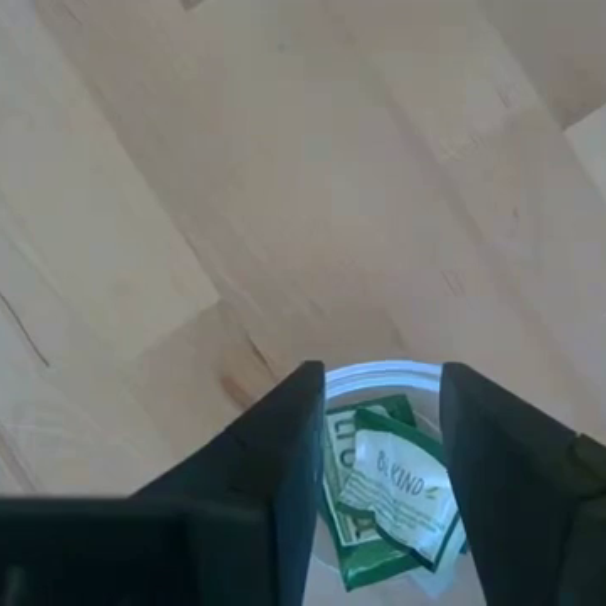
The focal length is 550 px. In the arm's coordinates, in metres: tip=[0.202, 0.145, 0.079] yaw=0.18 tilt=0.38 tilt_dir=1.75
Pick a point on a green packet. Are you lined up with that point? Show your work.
Green packet: pixel (374, 561)
Where the gripper would land: (358, 355)
Gap right in the image ≈ 0.004 m
Gap up in the image ≈ -0.064 m
Image right, in the arm's axes = (cos(yaw), sin(yaw)) = (cos(0.18), sin(0.18)) = (0.984, 0.179)
Image up, in the arm's axes = (-sin(yaw), cos(yaw)) = (-0.179, 0.984)
Move = gap right · image right + gap up · image up = 0.004 · (0.984, 0.179) + (-0.064) · (-0.179, 0.984) = (0.015, -0.062) m
Target = tip + move = (0.202, 0.145) + (0.015, -0.062) = (0.217, 0.083) m
Distance to move = √(0.015² + (-0.062)²) = 0.064 m
Lined up (within 0.02 m)? 0.064 ≥ 0.02, so no
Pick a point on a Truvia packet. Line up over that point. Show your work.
Truvia packet: pixel (396, 487)
Where the gripper would land: (358, 355)
Gap right in the image ≈ 0.010 m
Gap up in the image ≈ -0.039 m
Image right, in the arm's axes = (cos(yaw), sin(yaw)) = (cos(0.18), sin(0.18)) = (0.984, 0.179)
Image up, in the arm's axes = (-sin(yaw), cos(yaw)) = (-0.179, 0.984)
Move = gap right · image right + gap up · image up = 0.010 · (0.984, 0.179) + (-0.039) · (-0.179, 0.984) = (0.017, -0.037) m
Target = tip + move = (0.202, 0.145) + (0.017, -0.037) = (0.219, 0.108) m
Distance to move = √(0.017² + (-0.037)²) = 0.041 m
Lined up to begin with (within 0.02 m)? 0.041 ≥ 0.02, so no
